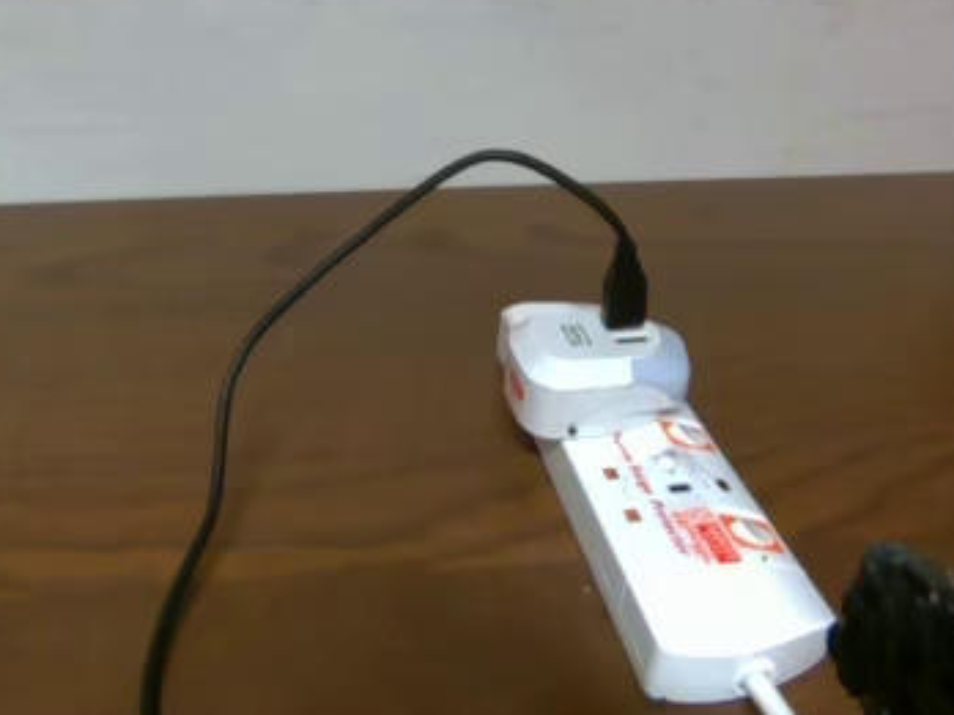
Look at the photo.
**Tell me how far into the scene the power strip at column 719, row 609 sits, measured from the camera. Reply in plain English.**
The distance from the camera to the power strip at column 719, row 609 is 11 in.

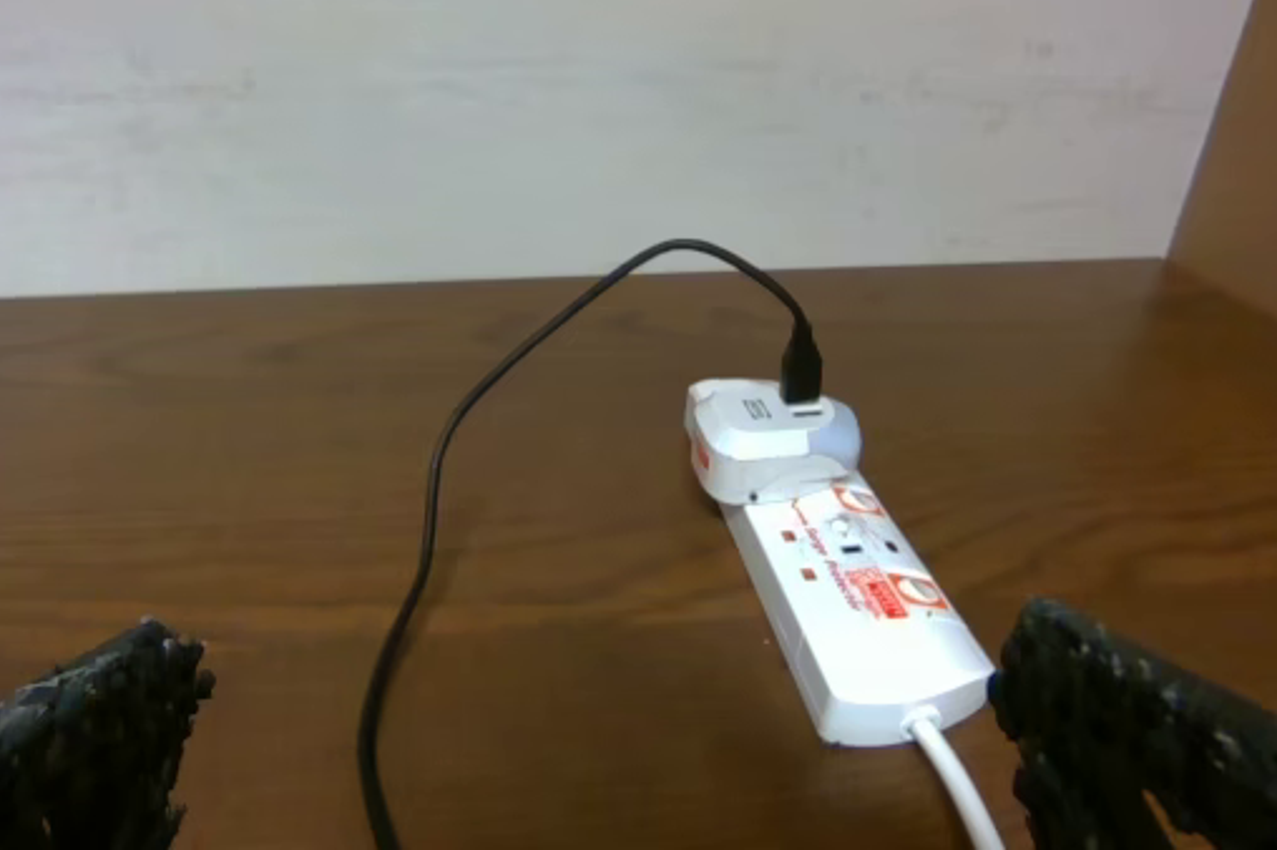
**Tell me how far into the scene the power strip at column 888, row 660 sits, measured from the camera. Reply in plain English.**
The distance from the camera to the power strip at column 888, row 660 is 11 in.

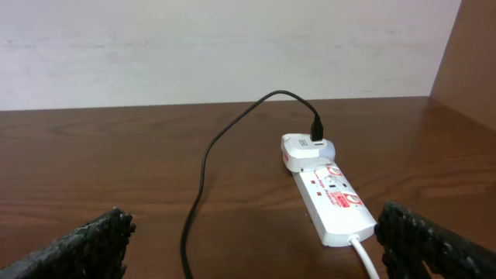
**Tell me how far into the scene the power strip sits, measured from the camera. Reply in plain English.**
The distance from the camera to the power strip is 11 in.

